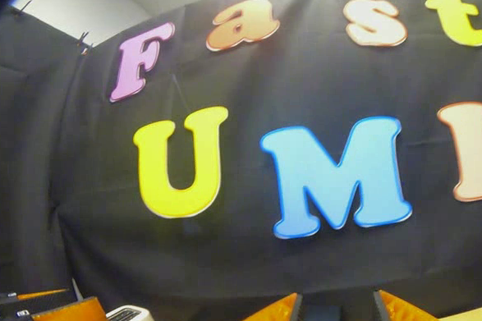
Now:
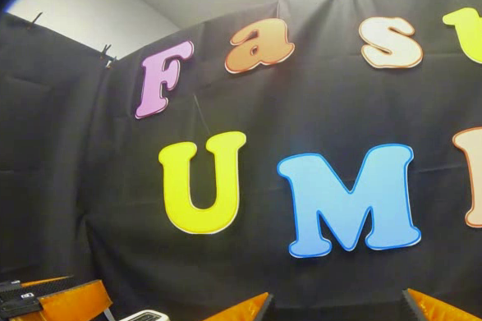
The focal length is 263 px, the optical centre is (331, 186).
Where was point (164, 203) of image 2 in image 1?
[140, 186]
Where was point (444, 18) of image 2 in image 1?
[427, 2]
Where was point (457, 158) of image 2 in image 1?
[443, 132]
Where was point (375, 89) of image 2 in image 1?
[360, 65]
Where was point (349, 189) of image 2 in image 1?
[336, 162]
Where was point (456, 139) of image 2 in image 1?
[441, 114]
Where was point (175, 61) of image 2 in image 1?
[154, 42]
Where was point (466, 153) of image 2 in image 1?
[452, 127]
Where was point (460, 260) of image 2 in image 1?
[452, 235]
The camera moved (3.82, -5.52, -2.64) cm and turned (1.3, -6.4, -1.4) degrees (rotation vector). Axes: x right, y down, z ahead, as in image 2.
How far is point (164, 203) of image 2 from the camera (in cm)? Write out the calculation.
Match in image 1: (140, 186)
Lens distortion: too large to triangulate
Estimated depth ~ 70.3 cm
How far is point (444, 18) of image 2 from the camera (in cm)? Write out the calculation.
Match in image 1: (427, 2)
Lens distortion: too large to triangulate
Estimated depth ~ 61.8 cm
